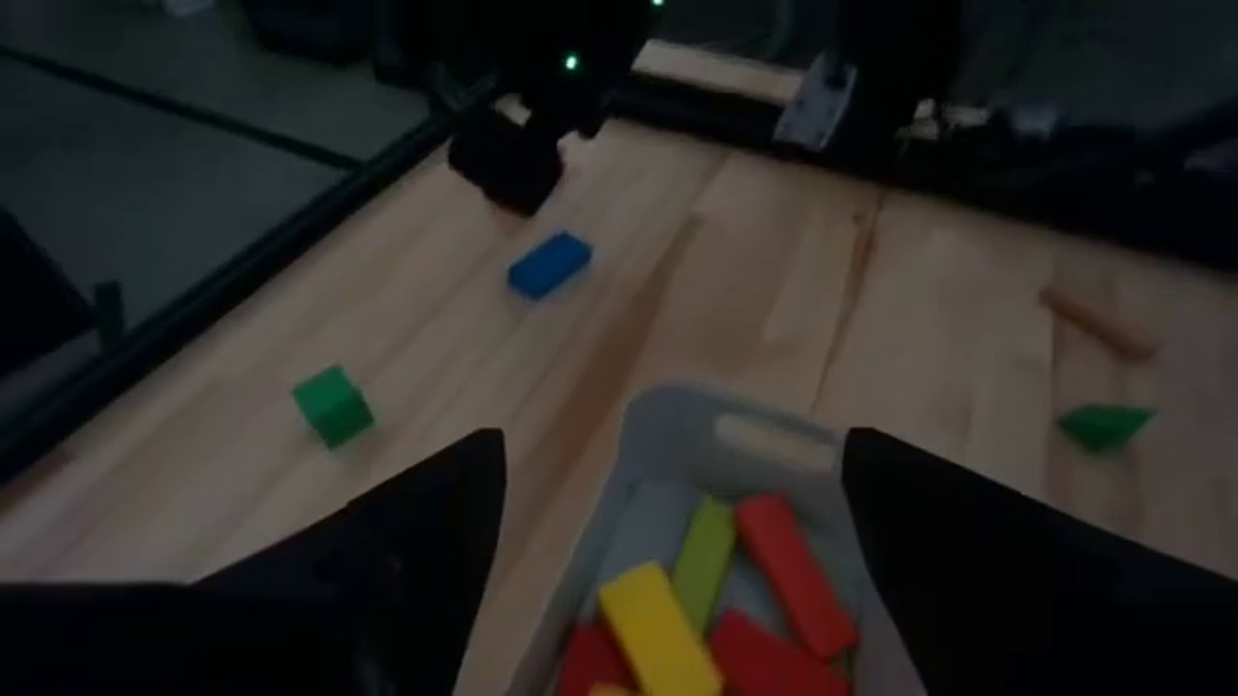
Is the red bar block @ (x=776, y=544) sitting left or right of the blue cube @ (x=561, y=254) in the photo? right
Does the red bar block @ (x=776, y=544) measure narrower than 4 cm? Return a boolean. true
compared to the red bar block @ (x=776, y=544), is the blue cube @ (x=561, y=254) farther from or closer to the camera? farther
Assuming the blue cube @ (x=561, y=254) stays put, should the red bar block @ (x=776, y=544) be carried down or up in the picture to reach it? up
